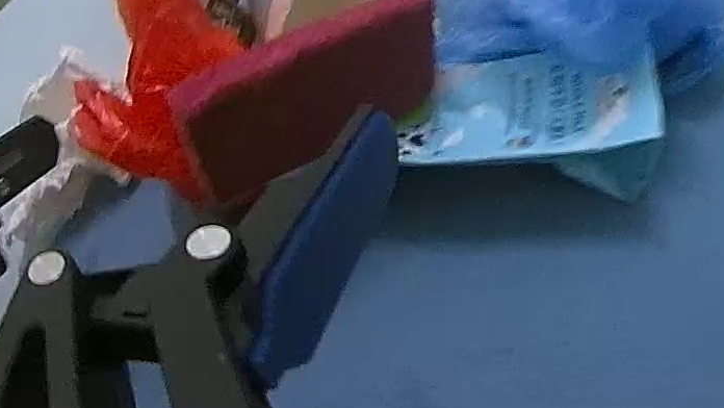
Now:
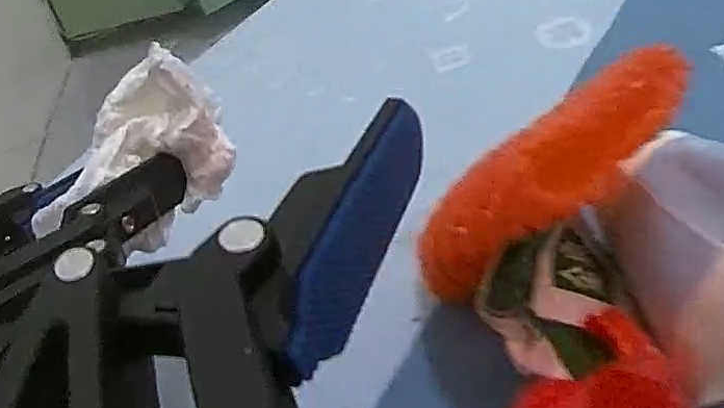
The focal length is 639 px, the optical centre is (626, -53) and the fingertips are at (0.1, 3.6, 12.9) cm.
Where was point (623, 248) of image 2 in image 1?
out of view
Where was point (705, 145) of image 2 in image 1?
out of view
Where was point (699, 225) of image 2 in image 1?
out of view
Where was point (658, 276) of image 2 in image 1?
[261, 4]
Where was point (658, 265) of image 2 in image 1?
out of view
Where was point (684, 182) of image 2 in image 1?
out of view
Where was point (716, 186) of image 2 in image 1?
out of view
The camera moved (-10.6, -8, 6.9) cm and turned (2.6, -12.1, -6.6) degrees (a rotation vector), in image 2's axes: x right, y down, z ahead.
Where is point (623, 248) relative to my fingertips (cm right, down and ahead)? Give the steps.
In image 1: out of view, so can't triangulate
Depth ≈ 19.1 cm
Right of the camera ≈ -0.1 cm
Down from the camera ≈ 9.8 cm
From the fingertips = (right, down, depth) - fingertips = (-0.1, 9.8, 19.1) - (0.1, 3.6, 12.9) = (-0.2, 6.2, 6.2) cm
If I closed now, would that point be between the fingertips? no
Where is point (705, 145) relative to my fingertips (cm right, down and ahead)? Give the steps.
In image 1: out of view, so can't triangulate
Depth ≈ 19.5 cm
Right of the camera ≈ 2.5 cm
Down from the camera ≈ 6.3 cm
From the fingertips = (right, down, depth) - fingertips = (2.5, 6.3, 19.5) - (0.1, 3.6, 12.9) = (2.4, 2.7, 6.6) cm
If I closed now, would that point be between the fingertips? no
